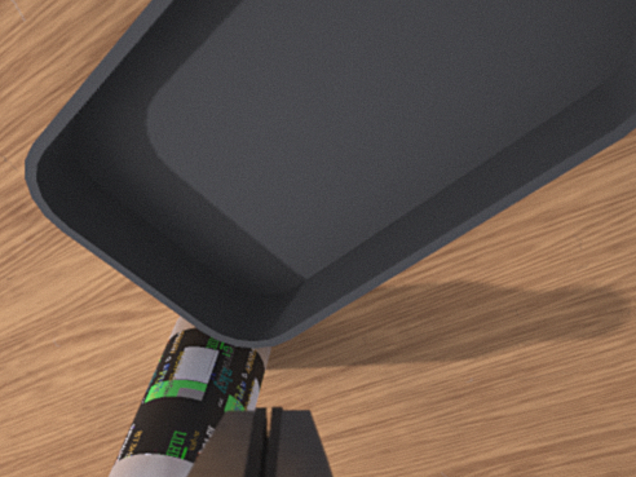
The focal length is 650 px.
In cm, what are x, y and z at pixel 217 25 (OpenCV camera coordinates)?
(-3.3, -7.1, 21.8)

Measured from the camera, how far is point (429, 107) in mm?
225

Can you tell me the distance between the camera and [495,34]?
0.205 meters

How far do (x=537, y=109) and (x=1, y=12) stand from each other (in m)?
0.187

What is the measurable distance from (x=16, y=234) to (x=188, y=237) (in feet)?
0.272

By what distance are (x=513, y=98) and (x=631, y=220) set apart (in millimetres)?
72

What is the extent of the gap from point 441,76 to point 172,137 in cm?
10.3

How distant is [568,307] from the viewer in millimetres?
276

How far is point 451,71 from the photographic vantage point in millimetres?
215

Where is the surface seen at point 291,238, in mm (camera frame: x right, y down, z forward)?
(-11, 0, 271)

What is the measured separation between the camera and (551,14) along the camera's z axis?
0.199m

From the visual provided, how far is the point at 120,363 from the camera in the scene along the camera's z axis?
34.7 cm

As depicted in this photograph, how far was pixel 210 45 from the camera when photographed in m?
0.223

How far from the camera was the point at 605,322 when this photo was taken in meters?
0.278

